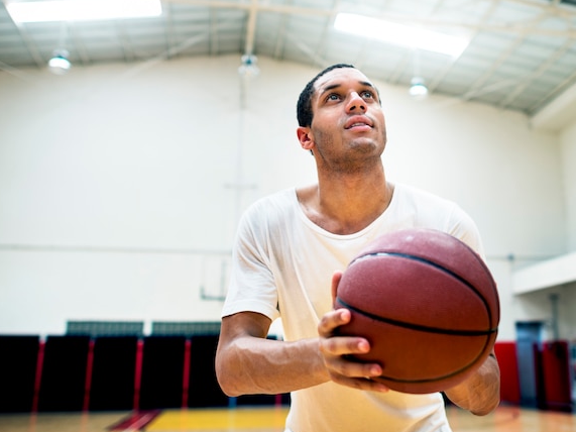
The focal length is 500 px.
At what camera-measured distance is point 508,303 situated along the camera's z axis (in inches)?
472

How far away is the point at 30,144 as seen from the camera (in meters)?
10.8

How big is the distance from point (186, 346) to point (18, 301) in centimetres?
362

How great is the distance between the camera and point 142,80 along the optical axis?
1166cm

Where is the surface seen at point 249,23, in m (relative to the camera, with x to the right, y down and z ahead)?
(-0.76, -3.79, 9.91)

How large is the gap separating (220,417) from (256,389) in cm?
737

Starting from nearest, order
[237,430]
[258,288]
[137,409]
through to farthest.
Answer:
1. [258,288]
2. [237,430]
3. [137,409]

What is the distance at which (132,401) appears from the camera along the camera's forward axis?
9148 millimetres

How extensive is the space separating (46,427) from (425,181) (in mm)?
9089

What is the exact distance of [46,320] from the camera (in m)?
10.1

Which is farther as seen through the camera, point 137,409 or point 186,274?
point 186,274

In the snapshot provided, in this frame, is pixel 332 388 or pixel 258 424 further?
pixel 258 424

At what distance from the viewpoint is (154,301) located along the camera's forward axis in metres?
10.5

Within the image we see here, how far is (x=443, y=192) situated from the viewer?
11927 millimetres

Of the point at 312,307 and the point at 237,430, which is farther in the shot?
the point at 237,430

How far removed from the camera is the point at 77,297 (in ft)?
33.7

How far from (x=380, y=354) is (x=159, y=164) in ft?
35.1

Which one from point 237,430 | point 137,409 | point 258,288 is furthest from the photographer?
point 137,409

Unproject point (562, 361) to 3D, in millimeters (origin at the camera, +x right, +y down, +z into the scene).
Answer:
(6254, 3325, 11551)

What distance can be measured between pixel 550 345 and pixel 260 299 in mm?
11962

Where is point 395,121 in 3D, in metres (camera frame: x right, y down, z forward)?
(2.60, -2.27, 12.15)

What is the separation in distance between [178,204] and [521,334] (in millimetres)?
8550

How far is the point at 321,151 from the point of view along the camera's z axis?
70.3 inches
